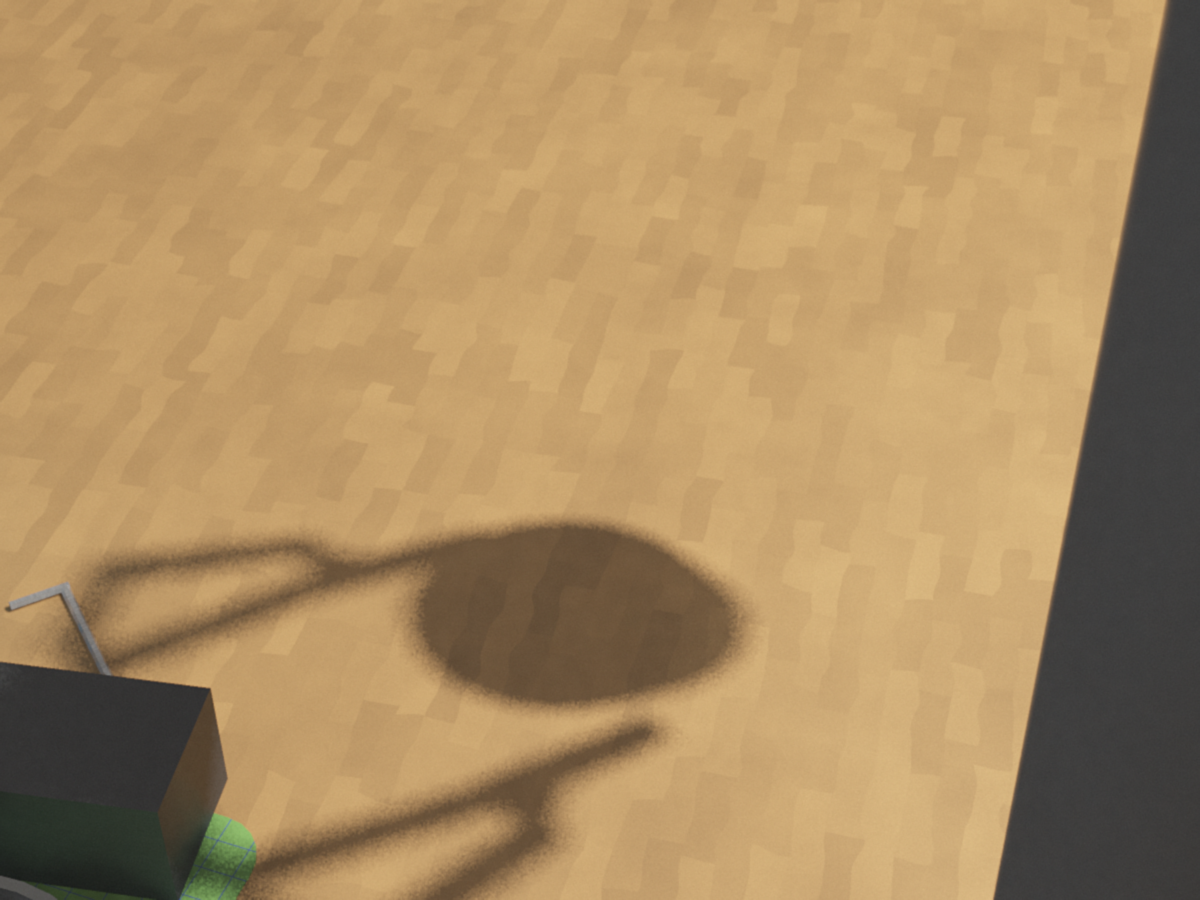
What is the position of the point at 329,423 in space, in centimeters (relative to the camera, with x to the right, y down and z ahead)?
(-10.2, -1.0, 75.9)

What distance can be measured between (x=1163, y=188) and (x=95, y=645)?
0.557 m

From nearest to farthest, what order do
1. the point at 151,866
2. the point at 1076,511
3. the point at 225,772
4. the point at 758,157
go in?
1. the point at 1076,511
2. the point at 151,866
3. the point at 225,772
4. the point at 758,157

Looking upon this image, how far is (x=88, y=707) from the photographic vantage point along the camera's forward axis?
59.3cm

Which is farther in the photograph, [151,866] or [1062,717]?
[151,866]

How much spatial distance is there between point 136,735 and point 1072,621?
0.428 meters

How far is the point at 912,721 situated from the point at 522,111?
1.317 ft

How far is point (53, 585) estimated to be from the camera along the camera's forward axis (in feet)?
2.273

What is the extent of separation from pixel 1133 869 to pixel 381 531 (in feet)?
1.692

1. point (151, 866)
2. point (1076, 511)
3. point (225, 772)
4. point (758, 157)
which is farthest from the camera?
point (758, 157)

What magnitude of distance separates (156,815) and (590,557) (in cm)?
19.5

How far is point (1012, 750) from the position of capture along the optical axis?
634mm

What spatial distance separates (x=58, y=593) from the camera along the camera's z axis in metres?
0.688

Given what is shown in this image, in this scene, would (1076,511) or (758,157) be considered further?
(758,157)

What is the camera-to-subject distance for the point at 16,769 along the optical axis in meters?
0.575

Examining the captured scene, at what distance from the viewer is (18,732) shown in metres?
0.586

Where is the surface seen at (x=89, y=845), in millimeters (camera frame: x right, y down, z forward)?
(-147, 114, 579)

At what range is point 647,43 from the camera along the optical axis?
980 mm

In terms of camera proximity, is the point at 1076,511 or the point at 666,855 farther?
the point at 666,855

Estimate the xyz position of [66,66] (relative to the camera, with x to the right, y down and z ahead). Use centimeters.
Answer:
(-25.7, -18.5, 96.5)

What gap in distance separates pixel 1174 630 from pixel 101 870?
1.508ft

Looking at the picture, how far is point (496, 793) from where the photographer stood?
62.2 cm

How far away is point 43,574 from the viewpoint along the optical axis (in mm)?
697
